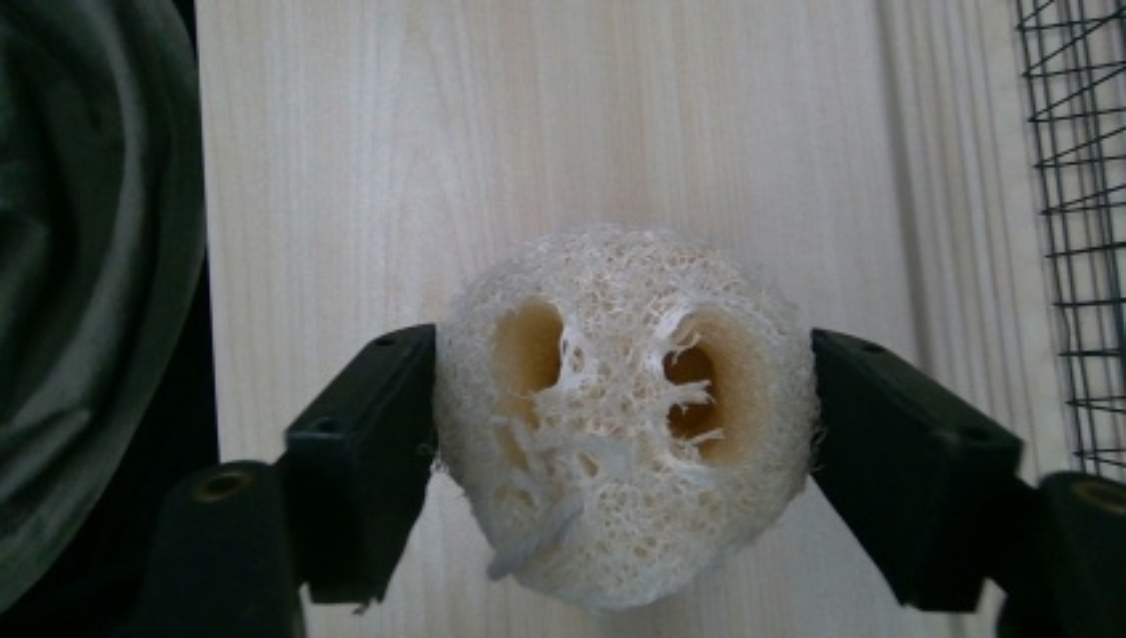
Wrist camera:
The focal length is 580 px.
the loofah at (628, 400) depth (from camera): 0.082 meters.
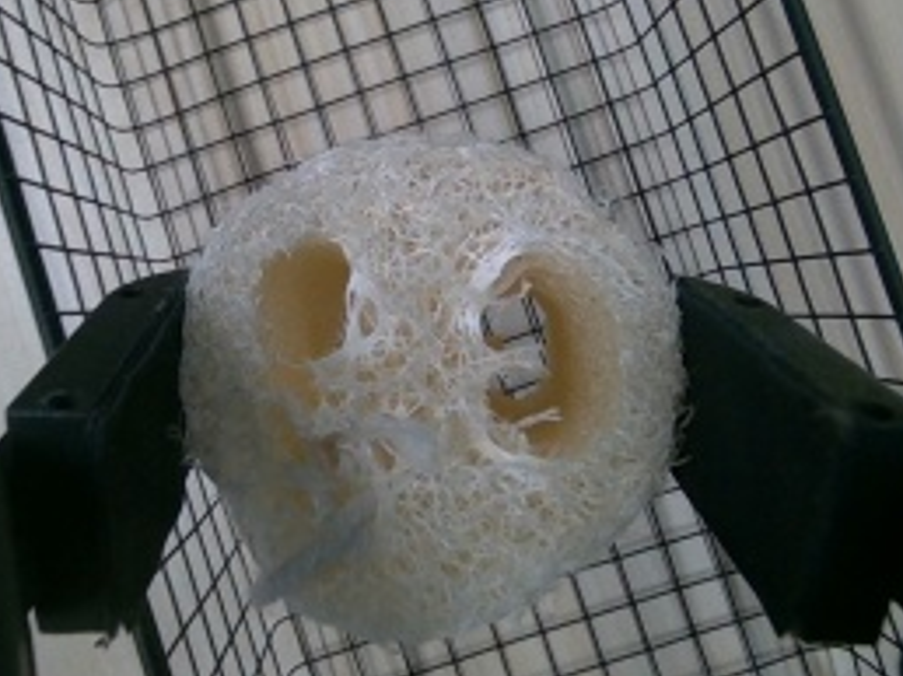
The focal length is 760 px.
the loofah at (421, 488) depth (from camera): 0.080 meters.
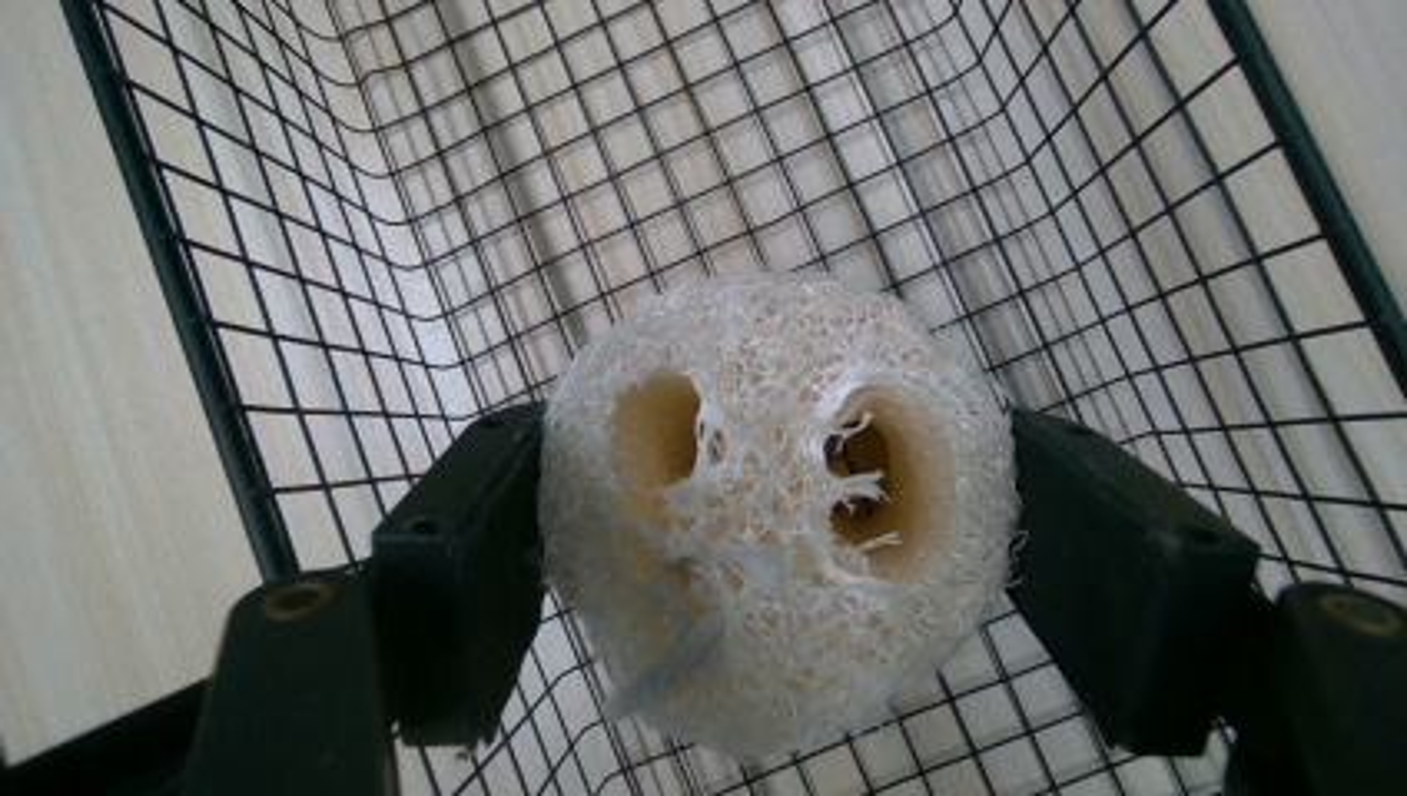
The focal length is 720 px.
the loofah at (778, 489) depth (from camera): 0.080 meters.
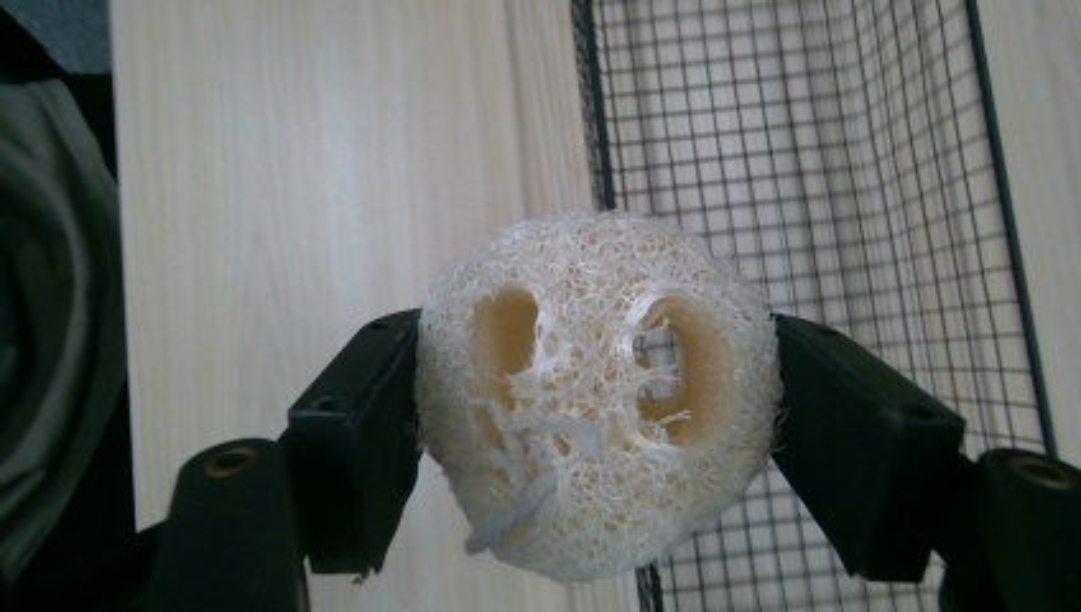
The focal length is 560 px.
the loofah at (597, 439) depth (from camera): 0.081 meters.
